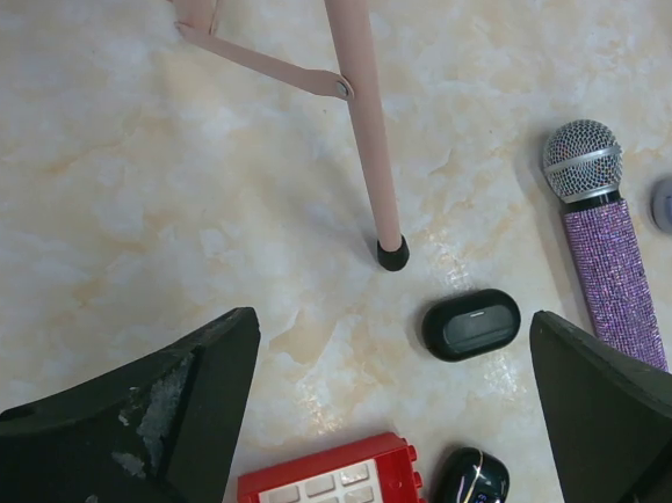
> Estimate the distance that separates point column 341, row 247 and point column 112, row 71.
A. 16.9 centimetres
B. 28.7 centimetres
A
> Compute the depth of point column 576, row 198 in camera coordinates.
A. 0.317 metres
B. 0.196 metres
A
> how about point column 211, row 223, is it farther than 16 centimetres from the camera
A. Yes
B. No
A
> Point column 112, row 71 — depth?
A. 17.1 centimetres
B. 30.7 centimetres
B
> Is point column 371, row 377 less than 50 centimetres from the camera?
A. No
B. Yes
B
